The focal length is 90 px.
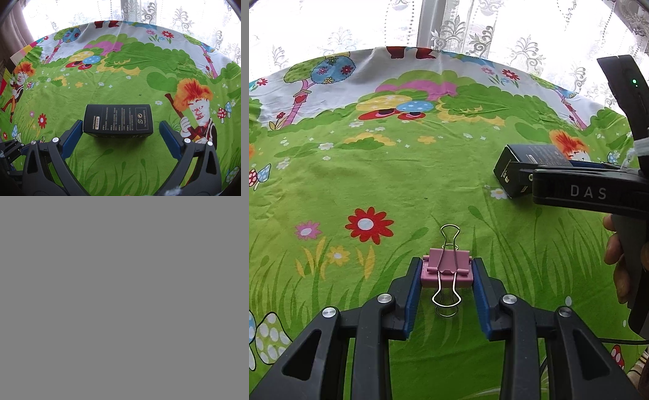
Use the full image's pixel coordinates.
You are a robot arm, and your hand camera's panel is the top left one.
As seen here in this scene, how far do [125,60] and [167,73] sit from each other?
10.6 cm

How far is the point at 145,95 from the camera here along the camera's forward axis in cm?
16.4

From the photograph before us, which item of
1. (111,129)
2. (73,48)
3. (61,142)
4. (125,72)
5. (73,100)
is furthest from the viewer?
(73,48)

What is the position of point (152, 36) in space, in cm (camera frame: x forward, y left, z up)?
(24.6, -9.8, 18.2)

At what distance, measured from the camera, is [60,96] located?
0.570 ft

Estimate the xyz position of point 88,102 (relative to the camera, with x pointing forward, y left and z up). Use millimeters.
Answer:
(162, 62, -17)

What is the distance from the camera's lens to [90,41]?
0.288m

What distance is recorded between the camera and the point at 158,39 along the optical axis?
9.51 inches

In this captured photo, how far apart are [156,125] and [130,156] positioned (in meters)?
0.062

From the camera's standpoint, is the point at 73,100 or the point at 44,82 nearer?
the point at 73,100

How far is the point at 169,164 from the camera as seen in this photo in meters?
0.095

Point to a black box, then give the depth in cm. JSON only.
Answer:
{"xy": [118, 120], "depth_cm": 10.2}

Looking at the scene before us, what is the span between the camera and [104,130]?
0.097 metres

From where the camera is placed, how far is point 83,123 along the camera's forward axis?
10.2 cm

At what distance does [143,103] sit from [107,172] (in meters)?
0.128

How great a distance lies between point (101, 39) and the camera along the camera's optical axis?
10.85 inches

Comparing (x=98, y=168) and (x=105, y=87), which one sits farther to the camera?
(x=105, y=87)

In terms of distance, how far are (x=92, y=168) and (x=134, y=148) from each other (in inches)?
2.82
